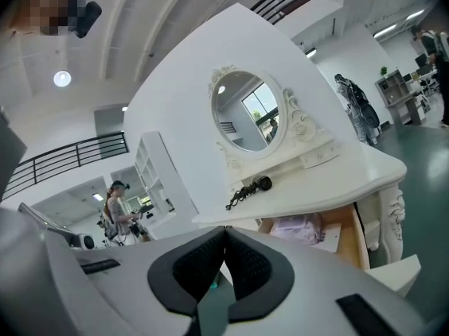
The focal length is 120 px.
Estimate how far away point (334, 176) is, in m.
0.310
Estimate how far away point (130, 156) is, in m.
2.967
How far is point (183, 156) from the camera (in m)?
1.308
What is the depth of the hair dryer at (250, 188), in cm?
61.7
